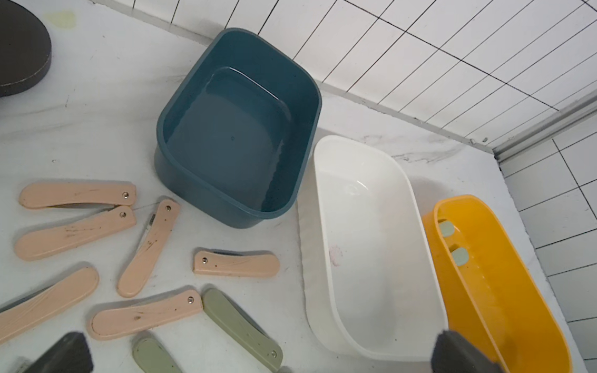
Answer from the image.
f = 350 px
Q: From the viewpoint of this shot, is pixel (x=154, y=144) under 0.7 metres away? Answer in JSON.
A: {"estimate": true}
Q: So how far away from us is pixel (x=569, y=136) in this picture? In m, please. Answer in JSON.
A: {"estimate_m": 0.815}
Q: Say the depth of pixel (x=443, y=368). In m, please. Answer in JSON.
A: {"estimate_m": 0.099}
